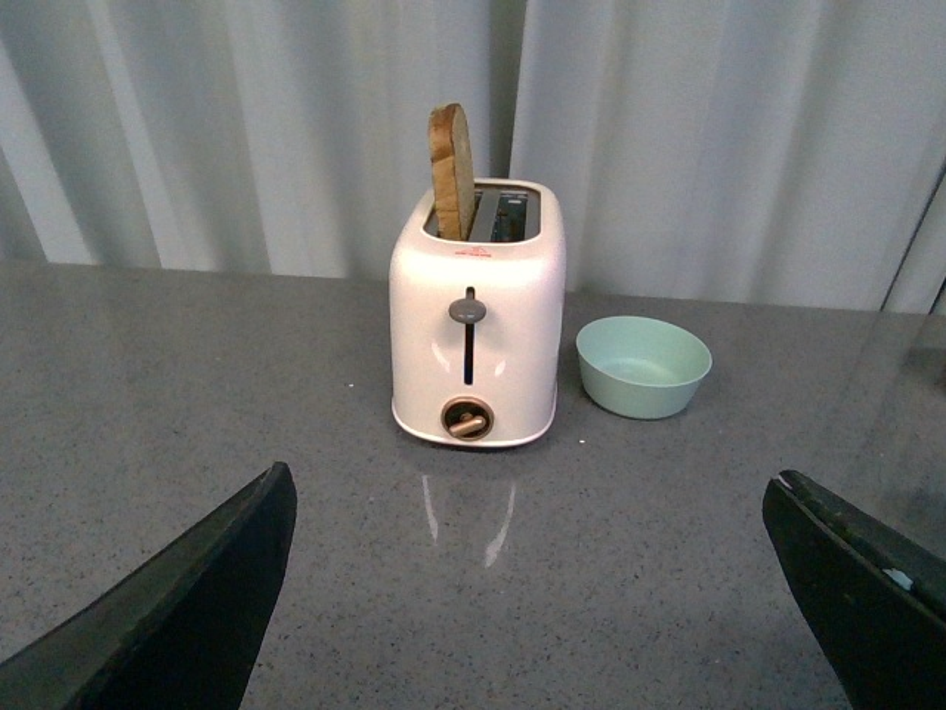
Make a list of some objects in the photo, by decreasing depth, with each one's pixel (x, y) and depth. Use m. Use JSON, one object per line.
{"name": "light green bowl", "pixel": [648, 369], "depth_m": 0.584}
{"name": "bread slice", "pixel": [448, 129], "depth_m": 0.422}
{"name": "white toaster", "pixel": [476, 323], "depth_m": 0.395}

